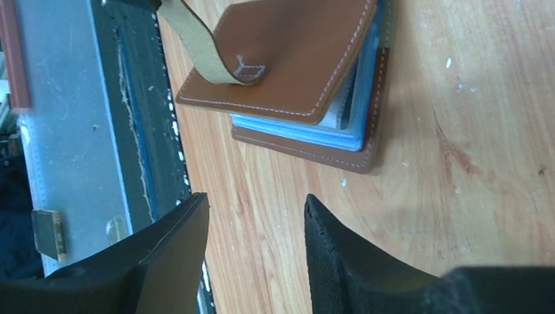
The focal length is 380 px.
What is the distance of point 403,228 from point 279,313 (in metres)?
0.110

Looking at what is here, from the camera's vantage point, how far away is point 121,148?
1.256 feet

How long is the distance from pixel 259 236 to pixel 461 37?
161mm

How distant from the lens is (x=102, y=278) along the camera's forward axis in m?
0.066

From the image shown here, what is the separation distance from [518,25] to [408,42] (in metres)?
0.041

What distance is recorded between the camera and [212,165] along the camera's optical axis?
277 mm

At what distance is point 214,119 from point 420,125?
15.0 cm

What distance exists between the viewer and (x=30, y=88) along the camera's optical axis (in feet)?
2.069

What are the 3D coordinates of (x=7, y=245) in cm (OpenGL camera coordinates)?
(-63.1, -20.6, -87.5)

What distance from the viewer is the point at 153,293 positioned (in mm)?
78

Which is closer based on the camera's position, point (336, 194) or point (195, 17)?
point (195, 17)

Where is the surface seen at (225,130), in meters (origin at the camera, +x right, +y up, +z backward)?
(-0.035, 0.018, -0.260)

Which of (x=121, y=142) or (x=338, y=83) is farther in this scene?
(x=121, y=142)

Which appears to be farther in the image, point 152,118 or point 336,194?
point 152,118

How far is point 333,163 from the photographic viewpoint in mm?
192

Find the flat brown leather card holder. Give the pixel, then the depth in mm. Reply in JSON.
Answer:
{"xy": [295, 38], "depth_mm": 172}

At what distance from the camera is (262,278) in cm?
25.0

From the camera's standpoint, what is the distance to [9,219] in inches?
35.40
